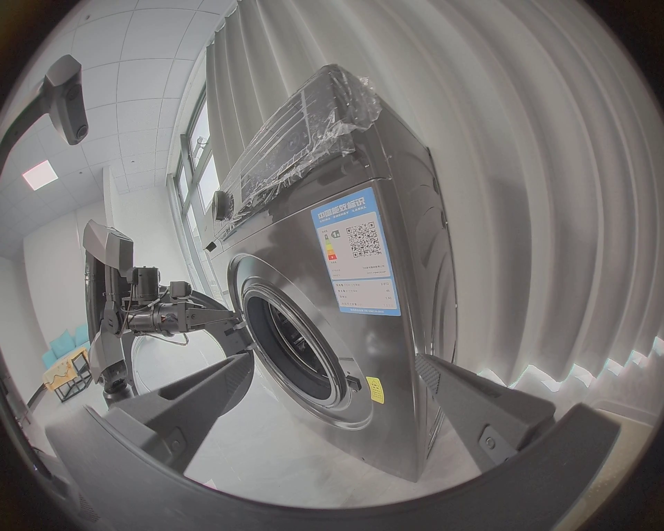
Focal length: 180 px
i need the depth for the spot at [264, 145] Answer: 17.8 cm, roughly.
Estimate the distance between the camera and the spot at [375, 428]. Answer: I'd estimate 24.5 cm.
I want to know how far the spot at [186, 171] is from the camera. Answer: 206.4 cm, roughly.
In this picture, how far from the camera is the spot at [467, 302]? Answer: Maybe 46.6 cm.
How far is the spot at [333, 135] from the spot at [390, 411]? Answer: Approximately 32.0 cm.
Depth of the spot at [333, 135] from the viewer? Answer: The spot at [333, 135] sits about 11.4 cm away.
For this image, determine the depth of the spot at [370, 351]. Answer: Maybe 18.2 cm.
